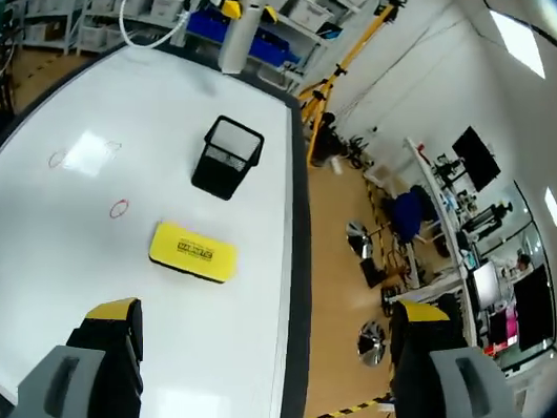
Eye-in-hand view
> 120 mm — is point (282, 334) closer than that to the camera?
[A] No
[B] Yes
A
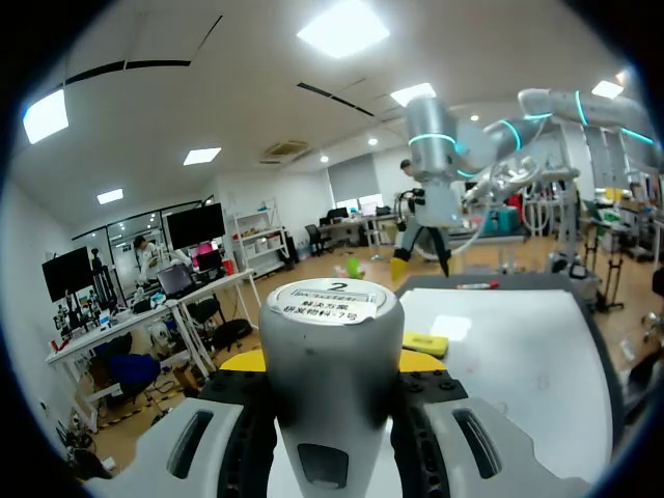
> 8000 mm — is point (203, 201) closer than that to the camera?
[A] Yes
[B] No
A
